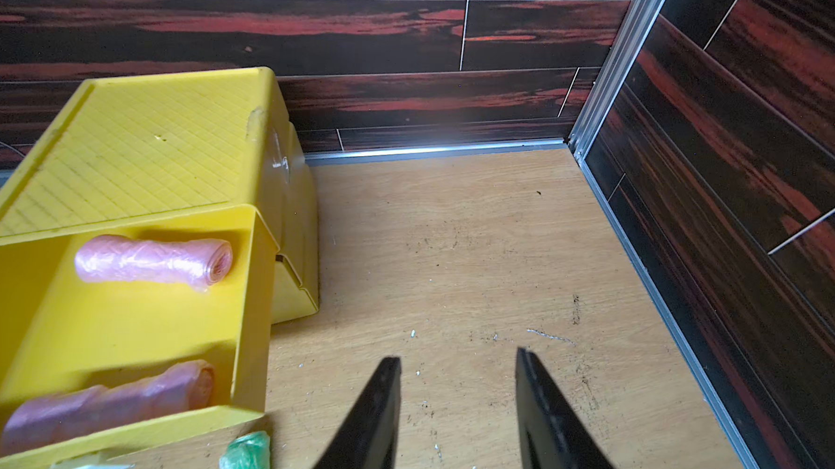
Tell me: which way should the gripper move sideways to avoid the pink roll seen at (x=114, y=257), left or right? Right
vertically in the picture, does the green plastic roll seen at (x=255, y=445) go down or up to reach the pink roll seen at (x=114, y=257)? Up
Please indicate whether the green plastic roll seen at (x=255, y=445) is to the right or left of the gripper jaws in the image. Left
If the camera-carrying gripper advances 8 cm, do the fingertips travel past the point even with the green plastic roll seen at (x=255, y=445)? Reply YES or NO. NO
